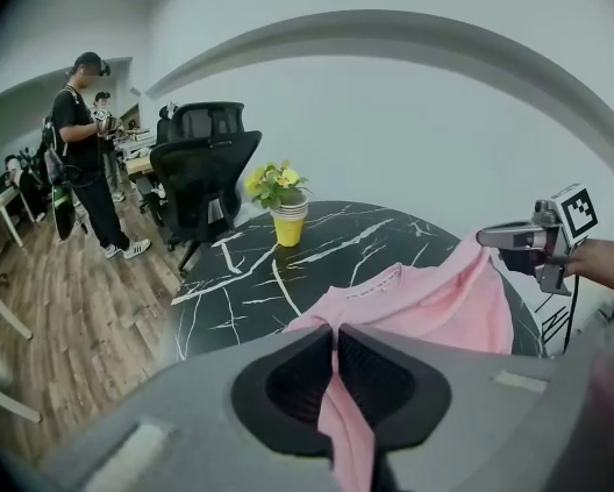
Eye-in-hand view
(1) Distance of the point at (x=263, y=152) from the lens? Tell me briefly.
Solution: Estimated at 115.2 cm.
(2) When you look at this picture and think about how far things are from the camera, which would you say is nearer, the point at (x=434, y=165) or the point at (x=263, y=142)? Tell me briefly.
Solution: That would be the point at (x=434, y=165).
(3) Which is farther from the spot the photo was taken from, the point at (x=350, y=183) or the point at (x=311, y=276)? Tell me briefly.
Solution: The point at (x=350, y=183) is deeper.
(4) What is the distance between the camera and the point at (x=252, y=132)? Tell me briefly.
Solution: I'd estimate 74.1 cm.
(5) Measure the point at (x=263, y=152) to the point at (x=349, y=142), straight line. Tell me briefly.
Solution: Roughly 64.9 cm in a straight line.
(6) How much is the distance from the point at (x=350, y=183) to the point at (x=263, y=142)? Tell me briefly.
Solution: Approximately 68.8 cm.
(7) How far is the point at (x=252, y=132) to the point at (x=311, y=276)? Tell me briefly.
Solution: The distance is about 77.6 cm.
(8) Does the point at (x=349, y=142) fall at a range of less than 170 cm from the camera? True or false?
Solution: true
